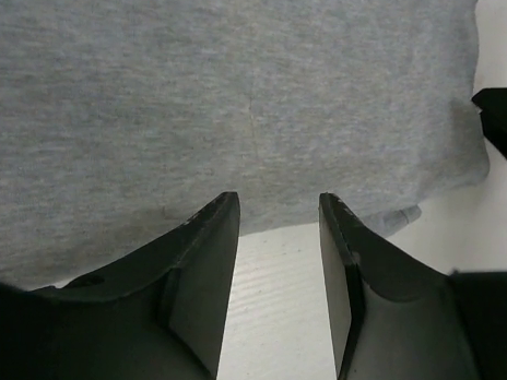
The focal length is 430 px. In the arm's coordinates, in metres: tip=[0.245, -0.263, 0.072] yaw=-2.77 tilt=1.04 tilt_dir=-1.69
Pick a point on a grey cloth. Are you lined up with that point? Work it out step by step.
Grey cloth: at (165, 48)
Going straight down, the gripper lands at: (199, 190)
Error right in the picture ≈ -0.016 m
Error up in the picture ≈ 0.063 m
Picture right, in the arm's axes = (cos(yaw), sin(yaw)) = (cos(-2.77), sin(-2.77)) = (-0.932, -0.363)
Picture up, in the arm's axes = (-sin(yaw), cos(yaw)) = (0.363, -0.932)
Move = error right · picture right + error up · picture up = -0.016 · (-0.932, -0.363) + 0.063 · (0.363, -0.932) = (0.038, -0.053) m
Goal = tip + move = (0.245, -0.263) + (0.038, -0.053) = (0.283, -0.316) m
Length of the move = √(0.038² + (-0.053)²) = 0.065 m
Lined up (within 0.02 m)? 0.065 ≥ 0.02, so no
